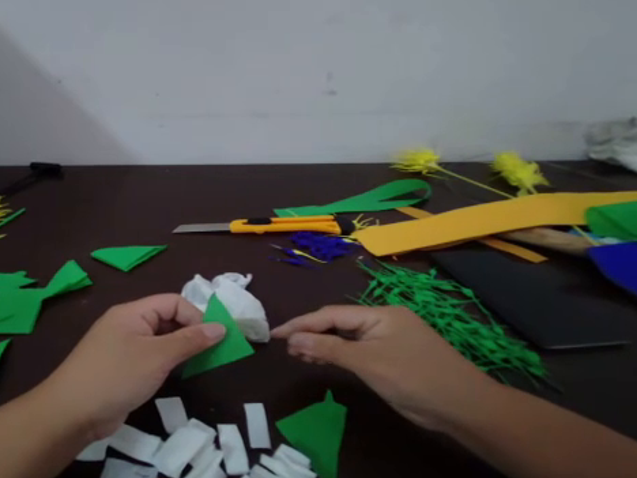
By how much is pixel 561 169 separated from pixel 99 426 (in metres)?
0.88

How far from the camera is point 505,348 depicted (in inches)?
15.51

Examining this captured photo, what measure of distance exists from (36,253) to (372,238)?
0.39m

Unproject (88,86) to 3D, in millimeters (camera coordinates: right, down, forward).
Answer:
(-374, -343, 631)

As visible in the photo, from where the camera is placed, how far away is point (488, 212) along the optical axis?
2.042 feet

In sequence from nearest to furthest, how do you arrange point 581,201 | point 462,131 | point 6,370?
point 6,370
point 581,201
point 462,131

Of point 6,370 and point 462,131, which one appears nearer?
point 6,370

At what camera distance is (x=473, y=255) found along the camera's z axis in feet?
1.76

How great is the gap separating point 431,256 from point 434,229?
2.56 inches

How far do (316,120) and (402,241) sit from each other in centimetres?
35.0

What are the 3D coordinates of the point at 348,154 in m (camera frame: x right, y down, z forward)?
(0.044, -0.195, 0.787)

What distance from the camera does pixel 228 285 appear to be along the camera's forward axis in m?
0.41

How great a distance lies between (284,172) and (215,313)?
1.814ft

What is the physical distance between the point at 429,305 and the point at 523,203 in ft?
0.97

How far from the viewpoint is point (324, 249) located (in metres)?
0.51

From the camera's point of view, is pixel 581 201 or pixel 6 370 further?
pixel 581 201

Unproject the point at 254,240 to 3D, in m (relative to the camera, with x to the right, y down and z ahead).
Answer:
(-0.076, 0.002, 0.511)

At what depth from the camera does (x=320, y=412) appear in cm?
29.9

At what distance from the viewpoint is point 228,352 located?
0.26 meters

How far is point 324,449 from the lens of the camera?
27.6 centimetres

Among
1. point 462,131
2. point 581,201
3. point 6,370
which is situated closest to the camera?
point 6,370

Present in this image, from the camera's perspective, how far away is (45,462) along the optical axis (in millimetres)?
175
